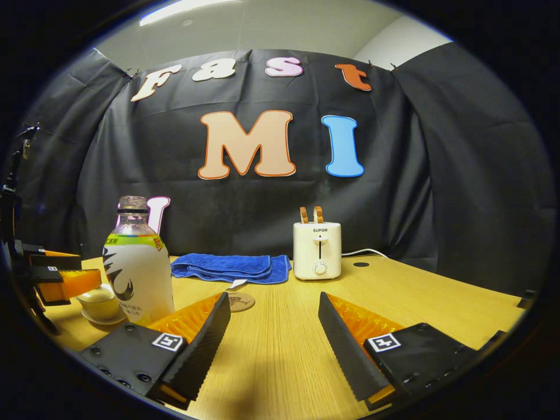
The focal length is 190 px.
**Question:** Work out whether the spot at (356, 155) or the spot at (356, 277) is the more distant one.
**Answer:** spot at (356, 155)

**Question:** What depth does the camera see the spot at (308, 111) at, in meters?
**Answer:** 0.707

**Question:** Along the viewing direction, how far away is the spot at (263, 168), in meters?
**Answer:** 0.699

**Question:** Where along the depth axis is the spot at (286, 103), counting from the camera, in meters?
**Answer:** 0.707

